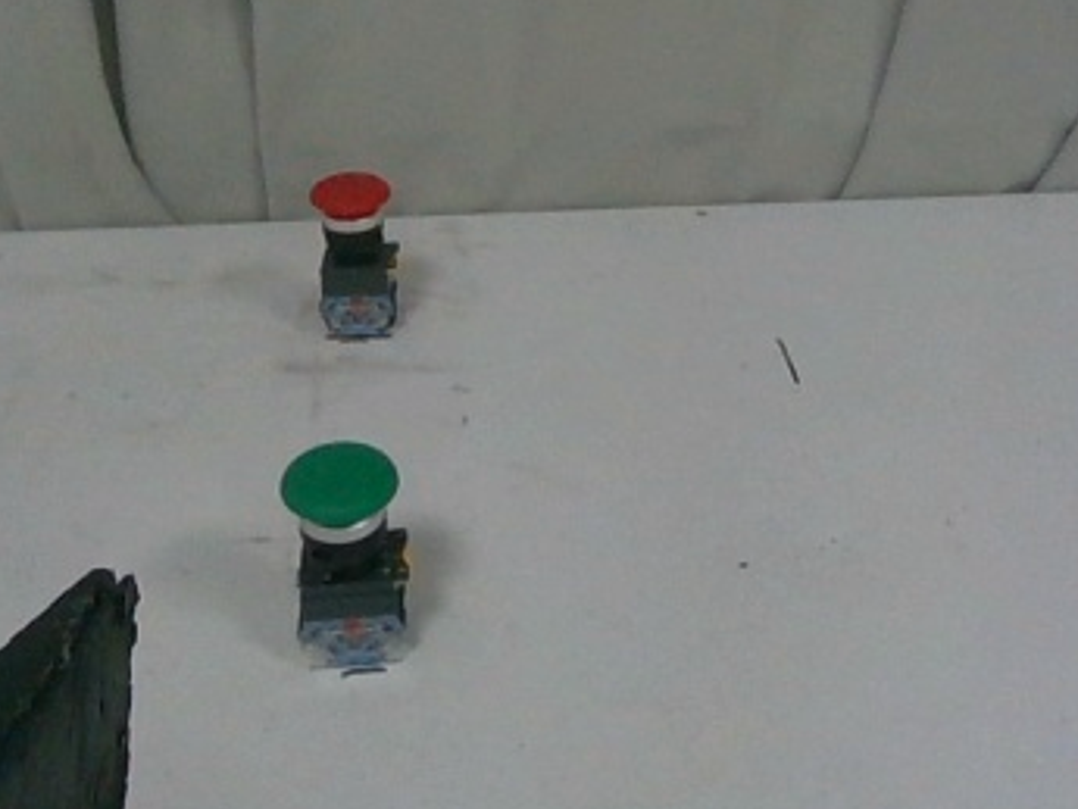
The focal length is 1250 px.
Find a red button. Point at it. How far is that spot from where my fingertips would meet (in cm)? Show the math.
Where the fingertips would meet: pixel (586, 575), depth: about 10.0 cm
Red button: pixel (351, 195), depth: about 58.7 cm
Ahead = object depth - fingertip depth = 58.7 - 10.0 = 48.7 cm
Right of the fingertips: about -7.2 cm
Down from the fingertips: about -7.0 cm
Distance = sqrt(ahead^2 + right^2 + down^2) = sqrt(48.7^2 + (-7.2)^2 + (-7.0)^2) = 49.7 cm
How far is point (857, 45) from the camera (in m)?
0.668
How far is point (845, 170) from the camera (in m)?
0.718
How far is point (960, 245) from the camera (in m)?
0.687
